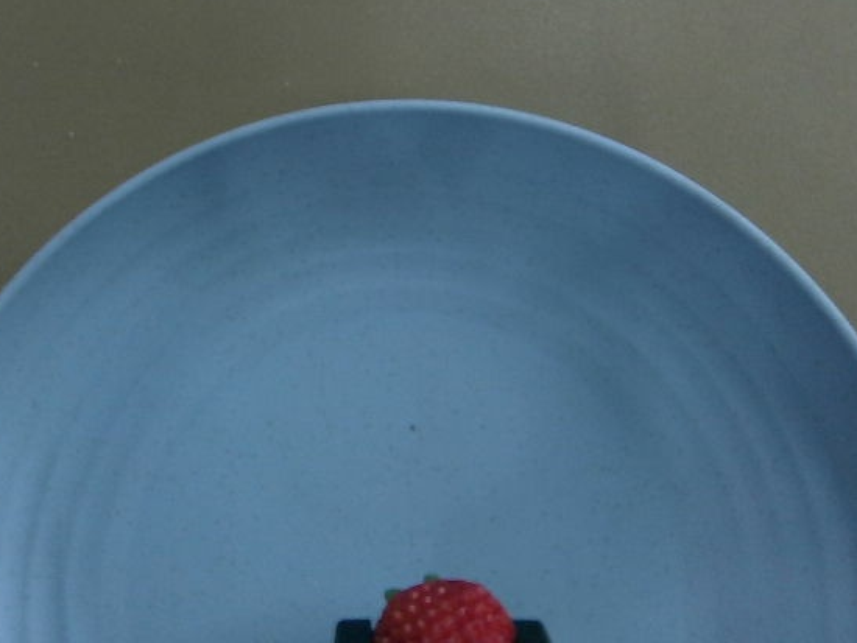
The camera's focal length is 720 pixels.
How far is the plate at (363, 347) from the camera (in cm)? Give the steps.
Real size ≈ 12.5 cm
Edge pixels: (375, 101), (375, 612)
Apparent size = 612 − 101 = 511 px
Depth = focal length × real size / apparent size = 720 × 12.5 / 511 = 17.6 cm
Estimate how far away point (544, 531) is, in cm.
17.8
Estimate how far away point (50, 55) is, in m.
0.207
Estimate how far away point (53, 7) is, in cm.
20.9
